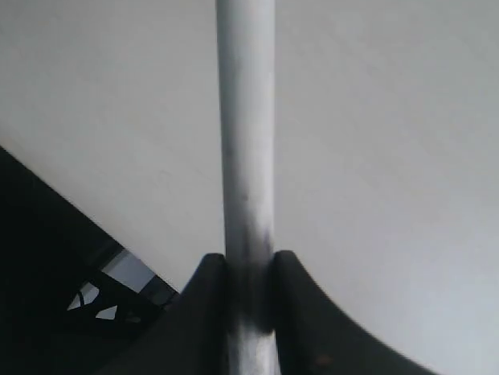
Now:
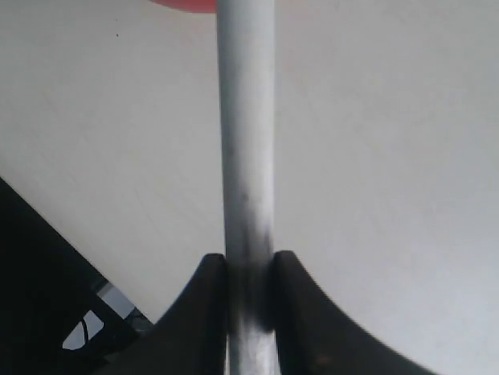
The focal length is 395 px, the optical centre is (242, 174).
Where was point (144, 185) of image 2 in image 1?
[112, 107]
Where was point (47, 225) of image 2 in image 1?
[18, 161]
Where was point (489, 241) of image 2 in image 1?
[477, 134]
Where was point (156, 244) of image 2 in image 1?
[131, 170]
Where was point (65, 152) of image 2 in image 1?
[27, 79]
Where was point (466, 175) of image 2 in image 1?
[444, 63]
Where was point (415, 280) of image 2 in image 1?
[403, 184]
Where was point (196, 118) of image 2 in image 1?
[157, 29]
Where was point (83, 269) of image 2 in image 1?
[60, 206]
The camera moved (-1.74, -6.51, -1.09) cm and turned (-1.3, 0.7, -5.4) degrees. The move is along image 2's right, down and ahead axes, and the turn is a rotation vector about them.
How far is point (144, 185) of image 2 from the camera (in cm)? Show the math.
Same point in image 1: (112, 107)
Lens distortion: small
With the camera's turn undone = (112, 107) rotated by (1.3, -0.7, 5.4) degrees = (113, 85)
Shift in y = 85 − 185 = -100 px
Pixels from centre = 85 − 174 = -89 px
Depth = (focal length × move down − pixels from centre × move ahead) ÷ shift = (395 × (-6.51) − (-89) × (-1.09)) ÷ (-100) = (-2571.45 − 97.01) ÷ (-100) = -2668.46 ÷ (-100) = 26.7 cm
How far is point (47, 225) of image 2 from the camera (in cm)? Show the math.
Same point in image 1: (18, 161)
Lens distortion: small
With the camera's turn undone = (18, 161) rotated by (1.3, -0.7, 5.4) degrees = (14, 130)
Shift in y = 130 − 225 = -95 px
Pixels from centre = 130 − 174 = -44 px
Depth = (focal length × move down − pixels from centre × move ahead) ÷ shift = (395 × (-6.51) − (-44) × (-1.09)) ÷ (-95) = (-2571.45 − 47.96) ÷ (-95) = -2619.41 ÷ (-95) = 27.6 cm
